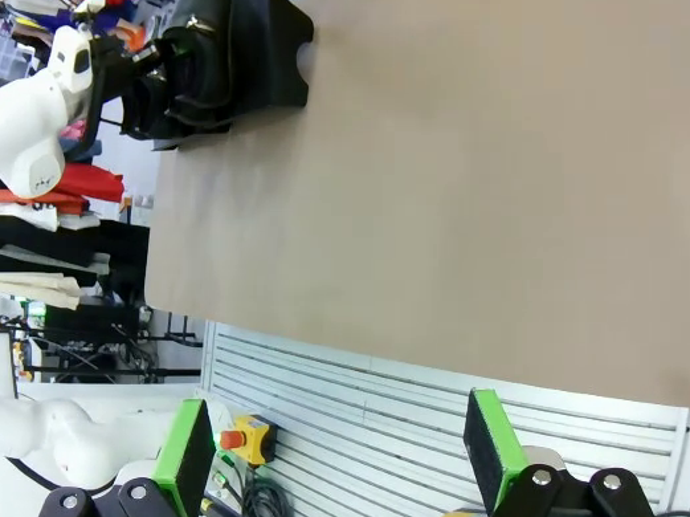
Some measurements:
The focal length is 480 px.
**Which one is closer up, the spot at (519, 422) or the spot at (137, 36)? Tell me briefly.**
It looks like the spot at (519, 422) is nearer.

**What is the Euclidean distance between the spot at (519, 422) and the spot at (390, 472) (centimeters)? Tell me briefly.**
It comes to 23.9 centimeters.

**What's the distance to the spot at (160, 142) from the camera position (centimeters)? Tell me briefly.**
About 97.1 centimeters.

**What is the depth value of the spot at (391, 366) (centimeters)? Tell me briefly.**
Maybe 73.6 centimeters.

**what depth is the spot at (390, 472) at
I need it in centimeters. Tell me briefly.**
It's about 70.9 centimeters away.

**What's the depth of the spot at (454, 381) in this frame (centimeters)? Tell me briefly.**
Somewhere near 65.5 centimeters.

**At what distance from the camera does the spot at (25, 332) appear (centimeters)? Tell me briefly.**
Maybe 246.6 centimeters.

